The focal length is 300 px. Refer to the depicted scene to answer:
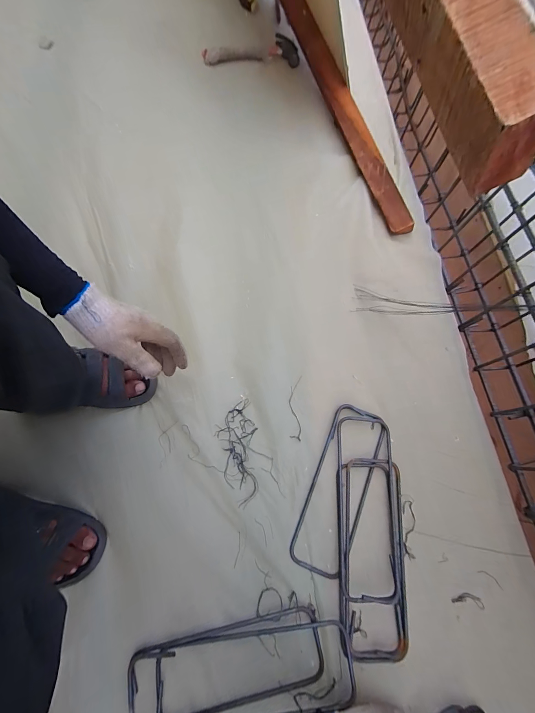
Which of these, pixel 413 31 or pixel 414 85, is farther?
pixel 414 85

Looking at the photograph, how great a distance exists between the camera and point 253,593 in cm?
49.5

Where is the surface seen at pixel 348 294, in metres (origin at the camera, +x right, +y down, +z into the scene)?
(0.185, -0.142, 0.683)

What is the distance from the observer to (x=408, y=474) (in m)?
0.596

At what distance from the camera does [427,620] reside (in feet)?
1.581

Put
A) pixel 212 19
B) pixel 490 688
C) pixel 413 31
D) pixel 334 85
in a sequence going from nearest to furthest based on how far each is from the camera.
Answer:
pixel 413 31 → pixel 490 688 → pixel 334 85 → pixel 212 19

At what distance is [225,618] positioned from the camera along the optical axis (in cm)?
47.9

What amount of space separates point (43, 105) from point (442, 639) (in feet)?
5.341

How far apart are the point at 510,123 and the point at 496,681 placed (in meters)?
0.710

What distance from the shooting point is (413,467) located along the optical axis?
60.0 cm

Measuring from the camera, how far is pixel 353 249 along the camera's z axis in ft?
2.322

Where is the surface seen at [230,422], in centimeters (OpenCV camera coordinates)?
(-7.3, 12.9, 58.7)

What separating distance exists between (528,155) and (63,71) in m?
1.326

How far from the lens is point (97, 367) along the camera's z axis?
1.866 feet

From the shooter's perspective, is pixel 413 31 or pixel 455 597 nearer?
pixel 413 31

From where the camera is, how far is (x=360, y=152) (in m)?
0.790

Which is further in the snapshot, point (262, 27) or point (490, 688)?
point (262, 27)

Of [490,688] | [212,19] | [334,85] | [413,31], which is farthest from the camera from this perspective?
[212,19]

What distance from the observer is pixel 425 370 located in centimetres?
65.4

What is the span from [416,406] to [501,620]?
1.188ft

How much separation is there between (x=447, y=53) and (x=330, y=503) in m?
0.577

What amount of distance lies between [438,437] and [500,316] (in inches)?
12.68

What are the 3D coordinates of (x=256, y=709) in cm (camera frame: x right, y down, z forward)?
(-1.6, 51.0, 43.2)
